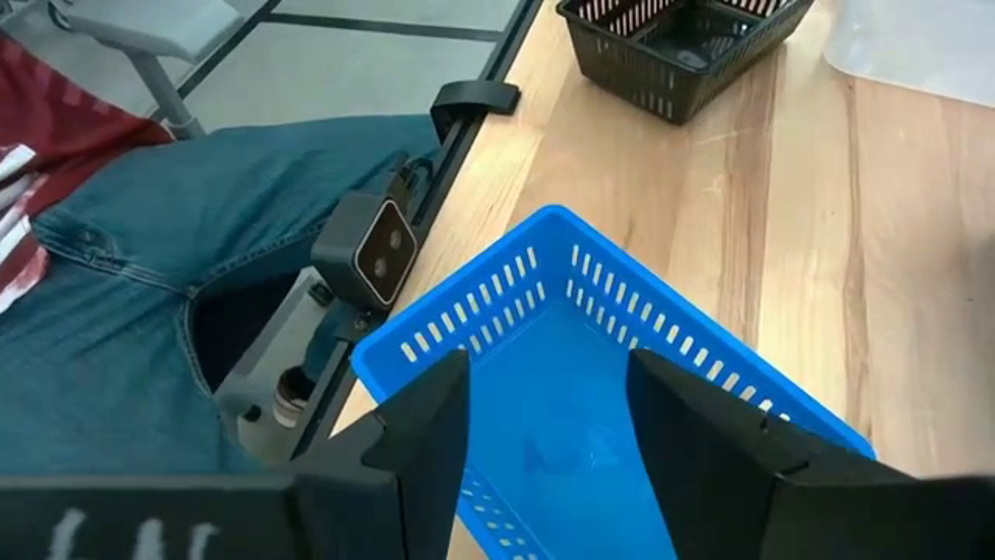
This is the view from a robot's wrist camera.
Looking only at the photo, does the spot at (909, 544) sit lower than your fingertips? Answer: Yes.
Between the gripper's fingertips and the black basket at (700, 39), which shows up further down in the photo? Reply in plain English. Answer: In the photo, the gripper's fingertips appear further down.
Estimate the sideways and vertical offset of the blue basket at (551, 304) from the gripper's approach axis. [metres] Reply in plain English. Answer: To line the gripper up with the blue basket at (551, 304) in its own frame, it should move 0.015 meters right and 0.045 meters down.
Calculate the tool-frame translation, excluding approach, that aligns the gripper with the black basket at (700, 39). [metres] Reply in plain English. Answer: The in-plane displacement from the gripper axis to the black basket at (700, 39) amounts to 0.136 meters right and 0.093 meters up.
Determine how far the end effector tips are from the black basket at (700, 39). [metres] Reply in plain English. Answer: The fingertips are 0.352 meters from the black basket at (700, 39).
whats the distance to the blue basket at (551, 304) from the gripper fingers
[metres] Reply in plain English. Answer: The fingertips are 0.149 meters from the blue basket at (551, 304).
